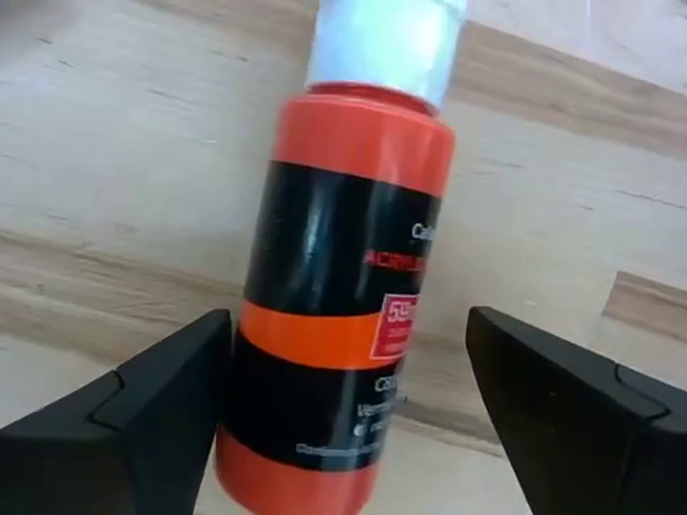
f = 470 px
If this photo were flipped upside down, would the white cap at x=384, y=52 appear above the red paint bottle at x=341, y=286? Format: JSON
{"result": "no"}
Cropping away the lower part of the picture bit by bit, which of the red paint bottle at x=341, y=286 or the white cap at x=384, y=52 is the last to remain? Format: JSON
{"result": "the white cap"}
